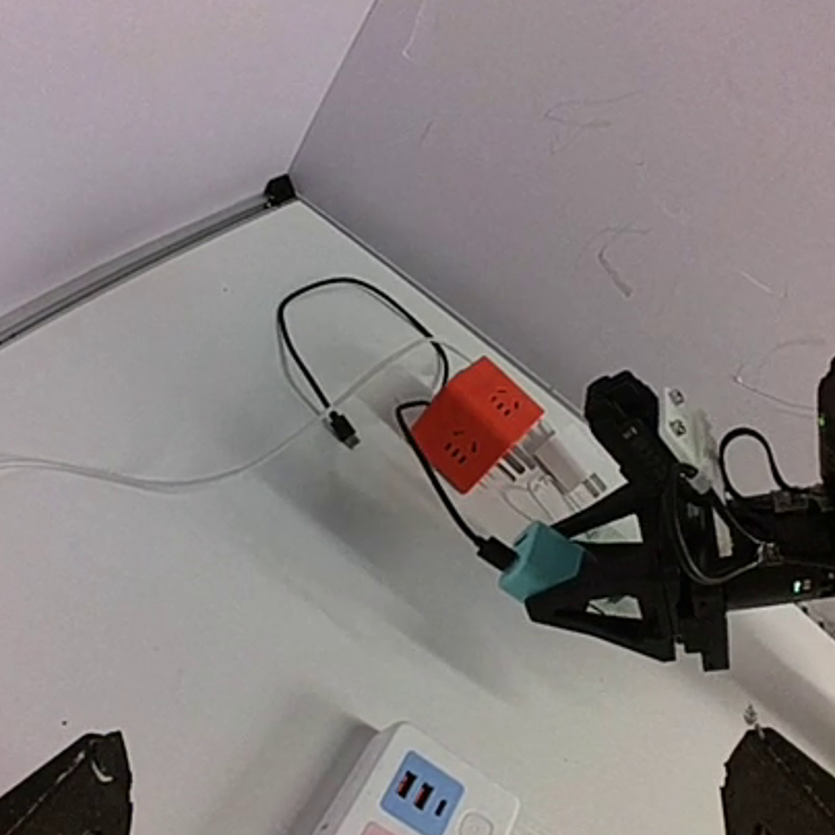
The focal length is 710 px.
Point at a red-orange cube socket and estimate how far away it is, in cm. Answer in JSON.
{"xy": [482, 414], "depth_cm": 44.7}
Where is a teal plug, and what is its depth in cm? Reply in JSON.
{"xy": [546, 561], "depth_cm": 35.3}
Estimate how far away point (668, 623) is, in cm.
30.9
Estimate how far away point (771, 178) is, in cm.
48.3
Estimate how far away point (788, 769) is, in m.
0.076
